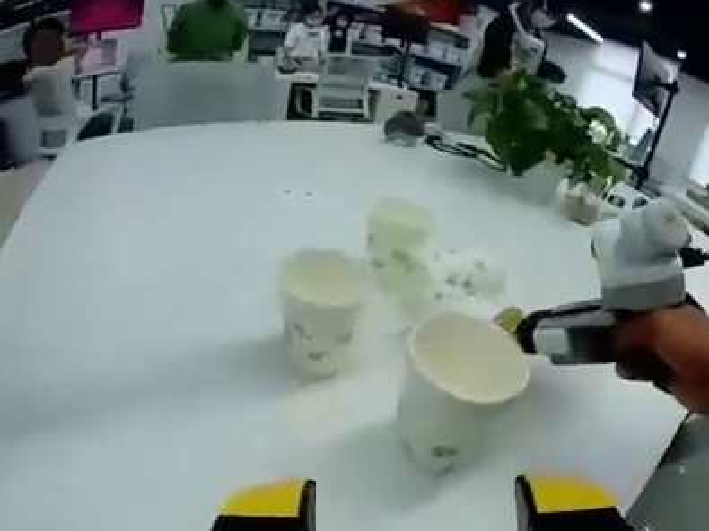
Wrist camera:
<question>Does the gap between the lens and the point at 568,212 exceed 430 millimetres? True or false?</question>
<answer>True</answer>
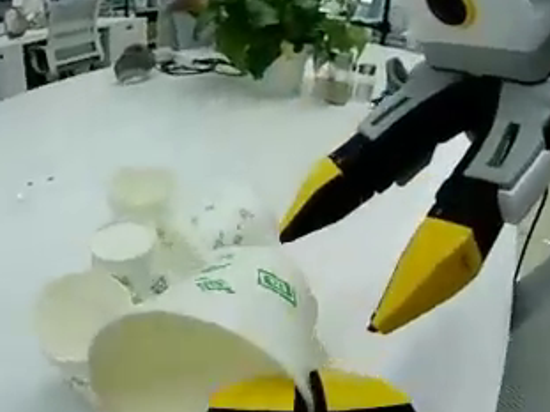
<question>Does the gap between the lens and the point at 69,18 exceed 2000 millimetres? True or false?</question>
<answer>True</answer>
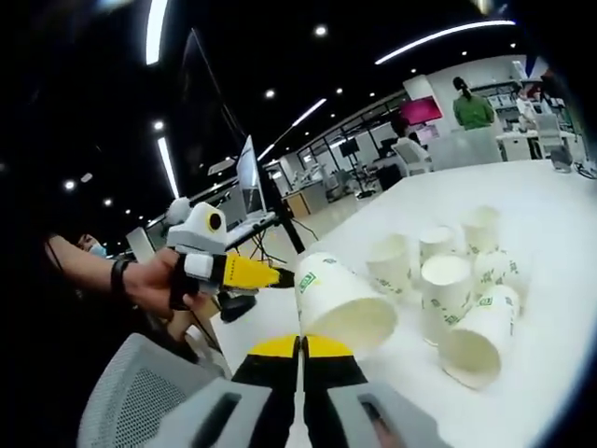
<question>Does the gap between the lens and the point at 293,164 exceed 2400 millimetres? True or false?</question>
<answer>True</answer>
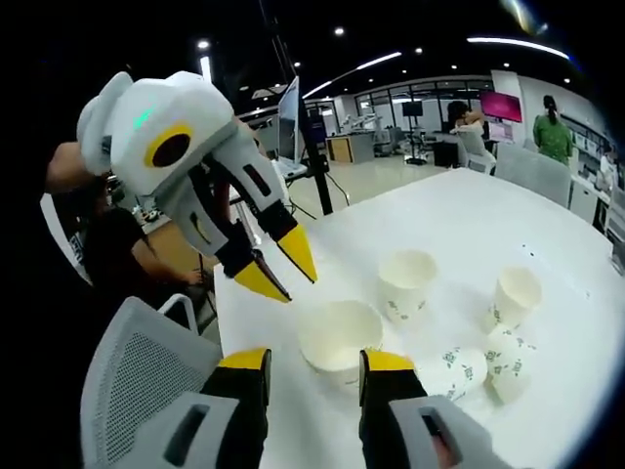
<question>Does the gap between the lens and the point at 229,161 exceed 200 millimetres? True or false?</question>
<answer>False</answer>
